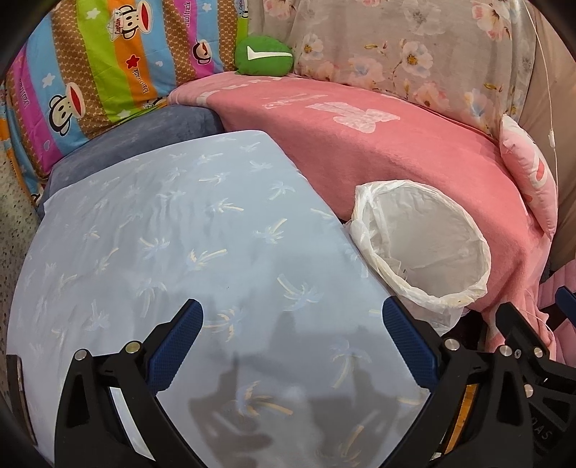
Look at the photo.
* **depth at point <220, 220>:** 293 mm
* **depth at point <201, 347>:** 178 mm
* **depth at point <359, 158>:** 450 mm
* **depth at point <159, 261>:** 241 mm
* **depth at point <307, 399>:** 153 mm
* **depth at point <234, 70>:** 1027 mm
